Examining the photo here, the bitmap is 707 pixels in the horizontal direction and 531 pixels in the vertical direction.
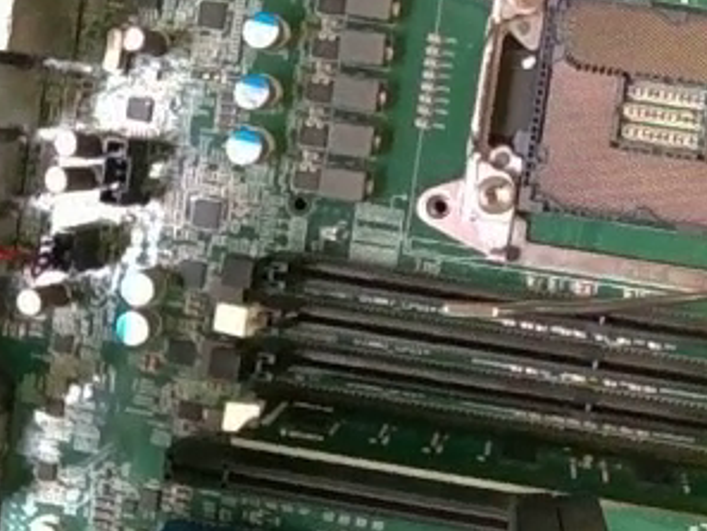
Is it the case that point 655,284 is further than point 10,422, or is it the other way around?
point 10,422

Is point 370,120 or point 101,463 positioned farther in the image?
point 101,463

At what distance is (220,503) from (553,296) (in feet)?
0.309

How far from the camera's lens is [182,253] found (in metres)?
0.230

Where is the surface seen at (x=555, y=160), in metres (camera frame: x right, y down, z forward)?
(0.046, -0.024, 0.207)

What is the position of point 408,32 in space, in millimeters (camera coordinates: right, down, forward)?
(13, -53, 211)

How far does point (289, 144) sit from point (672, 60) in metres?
0.090

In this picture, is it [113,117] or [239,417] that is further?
[113,117]

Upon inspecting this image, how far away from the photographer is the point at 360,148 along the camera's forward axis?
8.29 inches

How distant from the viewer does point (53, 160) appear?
0.233 meters

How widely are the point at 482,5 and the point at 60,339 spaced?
0.128 m

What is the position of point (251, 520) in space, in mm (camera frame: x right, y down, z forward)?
(-23, 60, 235)

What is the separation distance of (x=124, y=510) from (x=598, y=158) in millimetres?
141

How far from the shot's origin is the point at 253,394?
0.221 m

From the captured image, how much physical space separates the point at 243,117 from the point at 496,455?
96mm

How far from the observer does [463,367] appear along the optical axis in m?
0.219

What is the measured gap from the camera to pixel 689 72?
19.8cm

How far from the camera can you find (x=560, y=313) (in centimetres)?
21.1

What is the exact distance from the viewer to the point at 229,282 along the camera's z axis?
0.683 ft

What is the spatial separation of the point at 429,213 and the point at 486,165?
0.019 metres

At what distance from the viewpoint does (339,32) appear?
215mm
